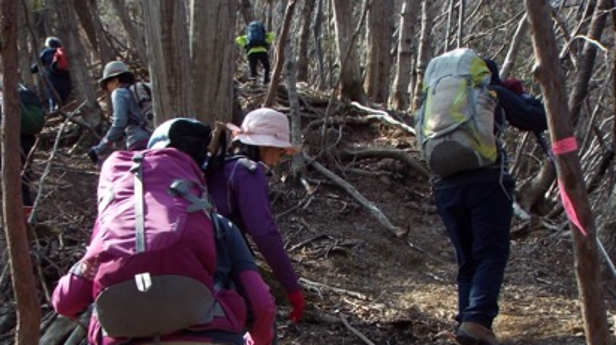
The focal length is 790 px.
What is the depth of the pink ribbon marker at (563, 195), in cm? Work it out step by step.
Edge pixels: (568, 136), (583, 236)
Actual size parallel to the image plane ~ 34.0 cm
Size in the image = sqrt((583 - 568)**2 + (236 - 136)**2) = 101 px
Depth = focal length * actual size / size in the image = 790 * 34.0 / 101 = 265.9 cm
